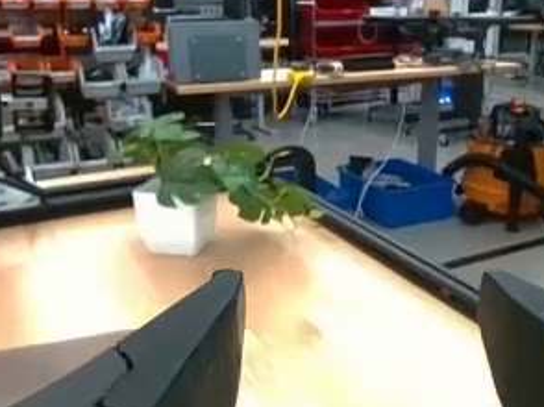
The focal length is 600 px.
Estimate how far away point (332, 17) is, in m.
4.45
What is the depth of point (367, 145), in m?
3.87
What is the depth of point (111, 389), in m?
0.06
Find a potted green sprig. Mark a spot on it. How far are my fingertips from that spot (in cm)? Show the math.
Where the fingertips would meet: pixel (363, 293), depth ≈ 10.9 cm
Potted green sprig: pixel (202, 171), depth ≈ 53.2 cm
Forward = object depth - fingertip depth = 53.2 - 10.9 = 42.3 cm
Right of the fingertips ≈ -10.2 cm
Down from the fingertips ≈ -3.6 cm
Distance = sqrt(forward^2 + right^2 + down^2) = sqrt(42.3^2 + (-10.2)^2 + (-3.6)^2) = 43.7 cm
